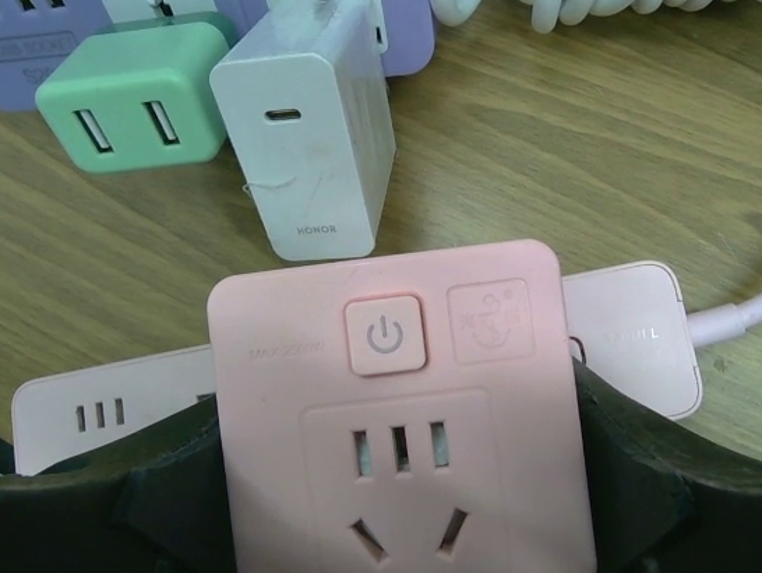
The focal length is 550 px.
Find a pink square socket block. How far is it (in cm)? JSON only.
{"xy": [398, 392], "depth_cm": 9.3}
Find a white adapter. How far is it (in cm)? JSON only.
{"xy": [302, 85], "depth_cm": 12.3}
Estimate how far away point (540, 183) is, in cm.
17.8
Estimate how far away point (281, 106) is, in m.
0.126
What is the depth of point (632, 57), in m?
0.183
